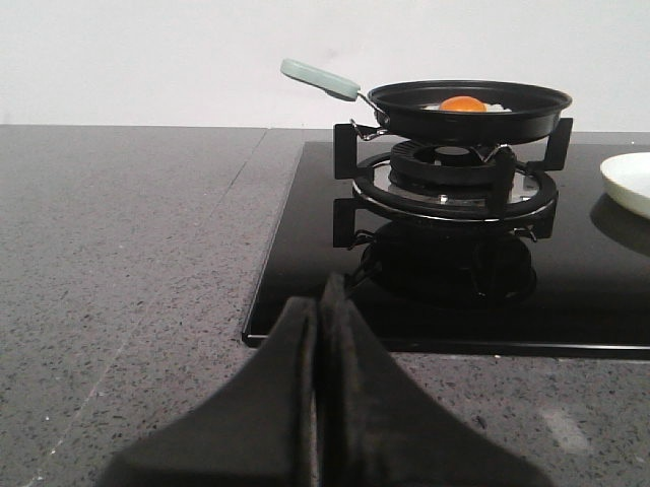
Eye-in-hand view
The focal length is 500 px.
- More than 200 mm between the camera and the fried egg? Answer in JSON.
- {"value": true}
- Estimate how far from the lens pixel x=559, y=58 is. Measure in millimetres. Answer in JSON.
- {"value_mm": 671}
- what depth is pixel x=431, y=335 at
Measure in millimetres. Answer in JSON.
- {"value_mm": 258}
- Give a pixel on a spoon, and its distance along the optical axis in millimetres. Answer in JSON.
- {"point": null, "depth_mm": null}
